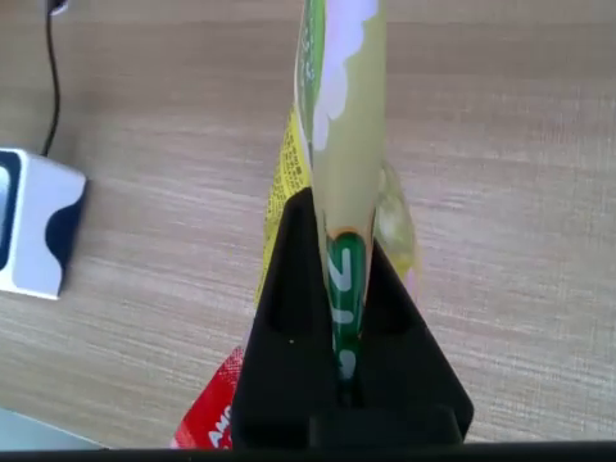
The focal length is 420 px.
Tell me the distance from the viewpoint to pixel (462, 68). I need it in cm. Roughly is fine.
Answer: 29 centimeters
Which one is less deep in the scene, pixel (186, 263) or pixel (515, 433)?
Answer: Pixel (515, 433)
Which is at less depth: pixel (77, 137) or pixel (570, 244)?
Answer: Pixel (570, 244)
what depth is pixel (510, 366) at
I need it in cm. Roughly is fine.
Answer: 26 centimeters
